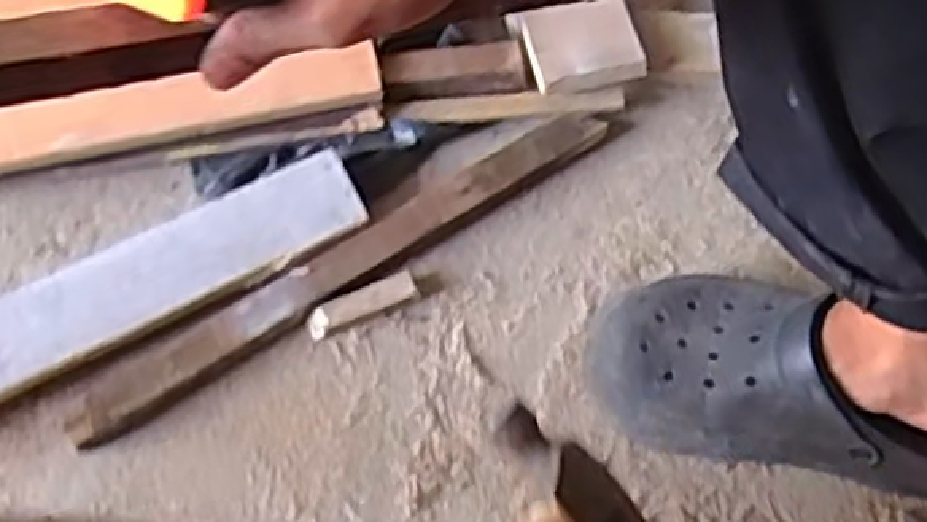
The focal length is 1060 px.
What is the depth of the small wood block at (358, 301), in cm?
74.0
